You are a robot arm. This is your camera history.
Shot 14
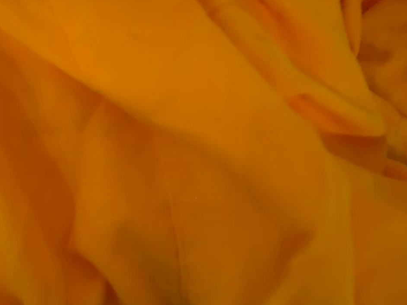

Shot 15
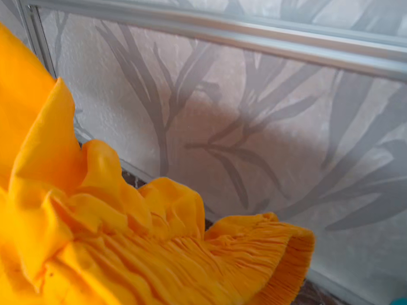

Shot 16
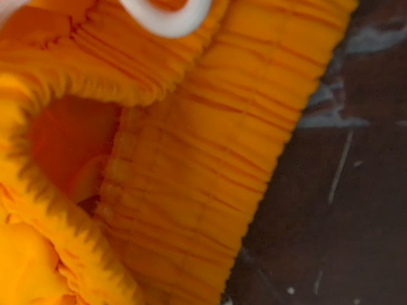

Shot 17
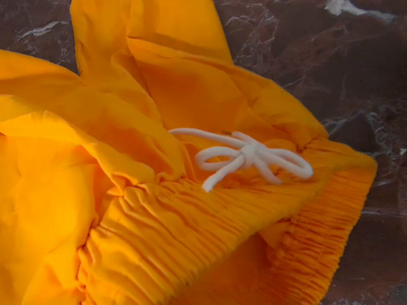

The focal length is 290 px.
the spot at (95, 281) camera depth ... 0.09 m
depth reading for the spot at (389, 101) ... 0.35 m
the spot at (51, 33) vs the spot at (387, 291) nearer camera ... The spot at (387, 291)
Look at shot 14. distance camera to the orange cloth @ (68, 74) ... 0.07 m
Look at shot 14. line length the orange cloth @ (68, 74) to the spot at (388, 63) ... 0.14 m
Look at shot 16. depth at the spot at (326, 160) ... 0.10 m
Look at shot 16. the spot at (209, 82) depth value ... 0.09 m
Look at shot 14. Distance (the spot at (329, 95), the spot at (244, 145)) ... 0.04 m
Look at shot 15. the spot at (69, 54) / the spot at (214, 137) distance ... 0.42 m
